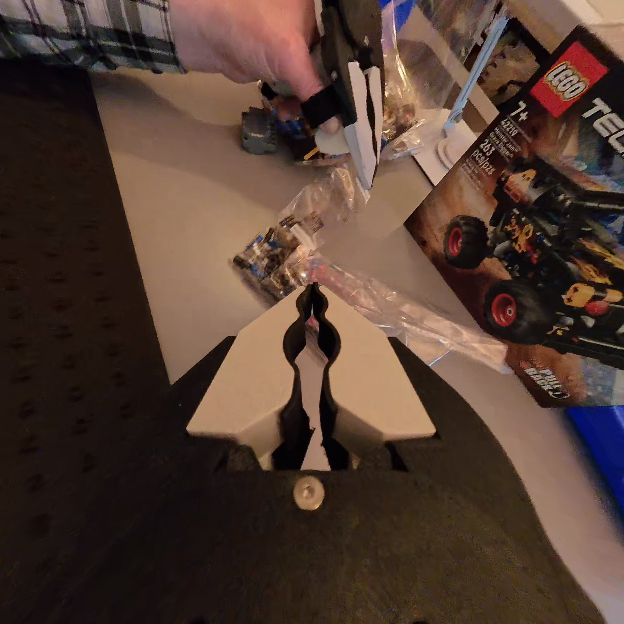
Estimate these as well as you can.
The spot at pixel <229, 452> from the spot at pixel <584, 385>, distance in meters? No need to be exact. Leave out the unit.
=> 0.33
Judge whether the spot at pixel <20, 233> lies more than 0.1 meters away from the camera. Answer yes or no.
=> yes
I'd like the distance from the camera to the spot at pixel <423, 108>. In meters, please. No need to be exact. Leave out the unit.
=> 0.38
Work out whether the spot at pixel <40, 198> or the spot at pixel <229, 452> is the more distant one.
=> spot at pixel <40, 198>
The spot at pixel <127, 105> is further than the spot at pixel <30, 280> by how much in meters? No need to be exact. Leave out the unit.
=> 0.10
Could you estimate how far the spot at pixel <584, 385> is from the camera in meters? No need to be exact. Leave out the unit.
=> 0.24
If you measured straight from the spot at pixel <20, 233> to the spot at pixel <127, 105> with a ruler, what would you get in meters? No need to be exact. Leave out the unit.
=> 0.19
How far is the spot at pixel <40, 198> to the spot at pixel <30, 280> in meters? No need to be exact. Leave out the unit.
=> 0.07
